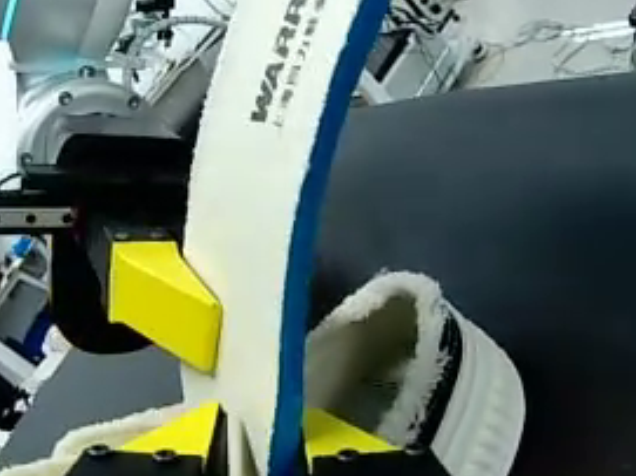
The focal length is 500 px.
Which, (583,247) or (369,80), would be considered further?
(369,80)

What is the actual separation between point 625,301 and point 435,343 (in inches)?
2.82

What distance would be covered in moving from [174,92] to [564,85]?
1089 millimetres

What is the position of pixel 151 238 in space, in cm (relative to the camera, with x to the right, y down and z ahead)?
(-5.2, 0.0, 14.9)

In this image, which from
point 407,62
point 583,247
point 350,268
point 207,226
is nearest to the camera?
point 207,226

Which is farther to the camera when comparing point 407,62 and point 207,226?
point 407,62

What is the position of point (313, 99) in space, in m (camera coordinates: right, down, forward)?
(-0.001, -0.025, 0.086)

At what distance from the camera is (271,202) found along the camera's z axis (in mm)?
96

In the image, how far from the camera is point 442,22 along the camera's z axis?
232.8cm

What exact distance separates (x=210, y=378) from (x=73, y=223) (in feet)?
0.319

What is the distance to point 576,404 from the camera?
0.447 feet

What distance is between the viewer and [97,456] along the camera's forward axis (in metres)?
0.077

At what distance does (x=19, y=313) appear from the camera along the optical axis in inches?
141.76

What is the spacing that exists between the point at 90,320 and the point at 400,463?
0.180 metres

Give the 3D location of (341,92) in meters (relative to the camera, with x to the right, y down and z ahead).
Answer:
(0.004, -0.026, 0.085)

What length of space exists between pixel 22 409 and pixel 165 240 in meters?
1.530

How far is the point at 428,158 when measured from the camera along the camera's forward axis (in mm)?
285

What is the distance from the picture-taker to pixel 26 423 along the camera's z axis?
0.546m

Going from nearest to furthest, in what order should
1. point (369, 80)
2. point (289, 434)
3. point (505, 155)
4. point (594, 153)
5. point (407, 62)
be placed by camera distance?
point (289, 434)
point (594, 153)
point (505, 155)
point (369, 80)
point (407, 62)

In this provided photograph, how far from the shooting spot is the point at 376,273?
25.3 cm

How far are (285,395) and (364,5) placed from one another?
74 mm

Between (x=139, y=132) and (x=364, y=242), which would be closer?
(x=139, y=132)

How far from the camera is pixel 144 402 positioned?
34.3cm
